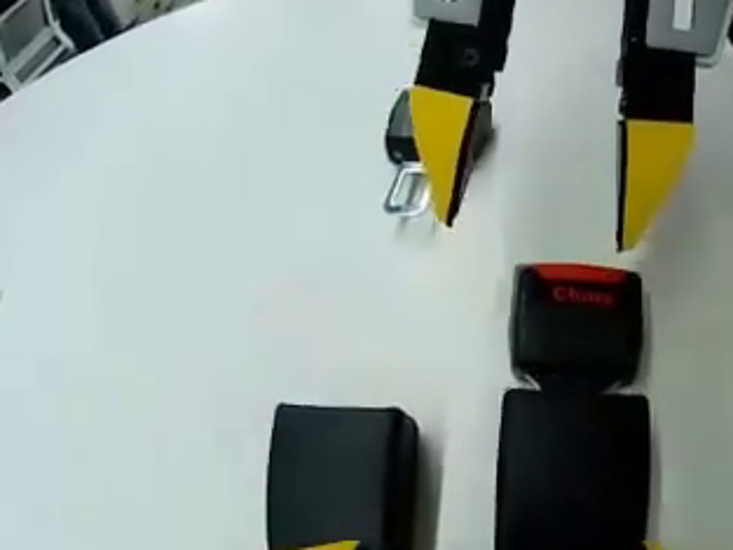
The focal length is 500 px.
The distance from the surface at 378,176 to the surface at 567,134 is 10.6 cm.
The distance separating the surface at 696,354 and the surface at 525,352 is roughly 7.4 cm.
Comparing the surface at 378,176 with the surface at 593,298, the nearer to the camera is the surface at 593,298.
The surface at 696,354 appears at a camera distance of 16.3 cm.
